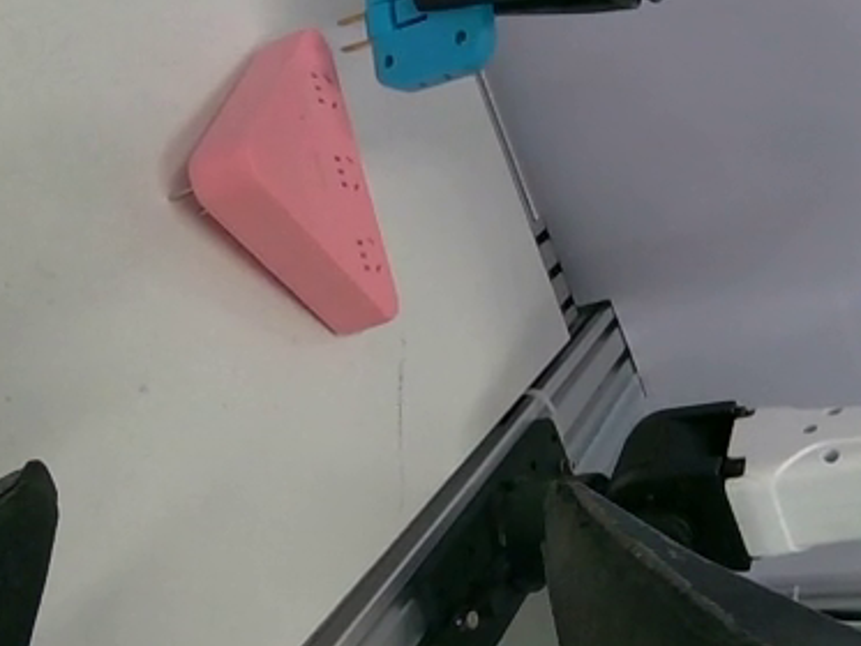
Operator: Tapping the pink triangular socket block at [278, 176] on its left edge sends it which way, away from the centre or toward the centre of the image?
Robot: Toward the centre.
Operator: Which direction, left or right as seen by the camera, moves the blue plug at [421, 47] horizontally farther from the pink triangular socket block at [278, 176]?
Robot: Right.
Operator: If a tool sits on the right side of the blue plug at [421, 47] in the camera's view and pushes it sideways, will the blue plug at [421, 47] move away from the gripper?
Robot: No.
